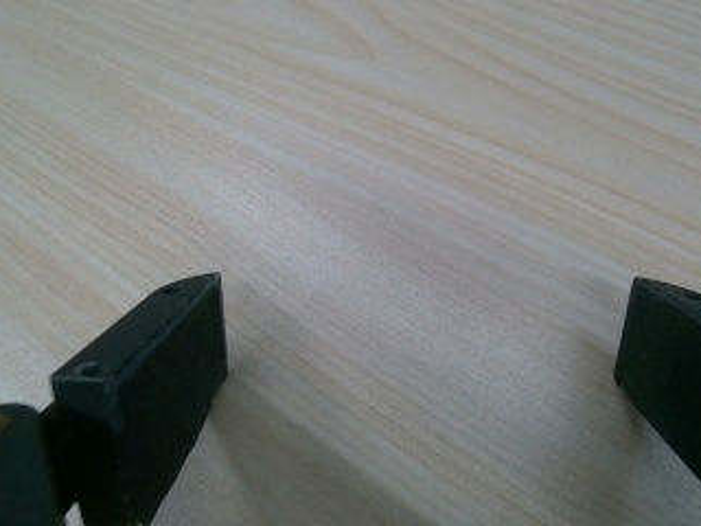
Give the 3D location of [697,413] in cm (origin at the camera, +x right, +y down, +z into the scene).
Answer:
(5.1, 2.2, 6.7)

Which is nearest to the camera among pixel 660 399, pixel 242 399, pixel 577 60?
pixel 660 399

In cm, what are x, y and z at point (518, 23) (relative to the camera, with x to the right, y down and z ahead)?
(5.6, -8.0, 15.5)

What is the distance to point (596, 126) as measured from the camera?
0.133 metres

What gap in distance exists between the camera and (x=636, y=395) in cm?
8.8

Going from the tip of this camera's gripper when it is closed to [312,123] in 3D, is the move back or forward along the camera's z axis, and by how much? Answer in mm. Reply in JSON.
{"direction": "forward", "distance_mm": 26}

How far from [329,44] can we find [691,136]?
0.366ft

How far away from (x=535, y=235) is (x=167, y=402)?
0.091 metres

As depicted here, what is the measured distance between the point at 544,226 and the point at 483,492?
0.212ft

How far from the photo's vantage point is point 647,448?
93mm

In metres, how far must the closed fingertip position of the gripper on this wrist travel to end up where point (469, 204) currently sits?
0.029

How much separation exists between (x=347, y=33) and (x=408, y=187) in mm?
65

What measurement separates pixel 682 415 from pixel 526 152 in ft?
0.264

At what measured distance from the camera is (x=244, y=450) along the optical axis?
97 millimetres

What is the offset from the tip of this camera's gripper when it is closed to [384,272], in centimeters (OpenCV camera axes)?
(-0.6, -0.4, 0.2)

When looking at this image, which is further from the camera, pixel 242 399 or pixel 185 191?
pixel 185 191

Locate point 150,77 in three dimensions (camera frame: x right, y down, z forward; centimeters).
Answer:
(-6.1, -5.7, 14.9)

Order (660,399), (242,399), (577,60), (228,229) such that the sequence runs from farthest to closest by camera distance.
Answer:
(577,60) > (228,229) > (242,399) > (660,399)

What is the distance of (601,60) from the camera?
14.6 cm

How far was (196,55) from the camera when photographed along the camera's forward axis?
0.153 meters

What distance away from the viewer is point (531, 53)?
0.486 feet

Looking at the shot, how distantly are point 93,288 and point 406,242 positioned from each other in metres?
0.076

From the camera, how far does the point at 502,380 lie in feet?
0.331

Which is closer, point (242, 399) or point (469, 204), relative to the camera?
point (242, 399)

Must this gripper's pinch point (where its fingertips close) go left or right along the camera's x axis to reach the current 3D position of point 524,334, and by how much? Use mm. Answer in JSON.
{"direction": "right", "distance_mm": 25}

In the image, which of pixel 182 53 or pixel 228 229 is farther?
pixel 182 53

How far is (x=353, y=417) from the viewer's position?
0.099 meters
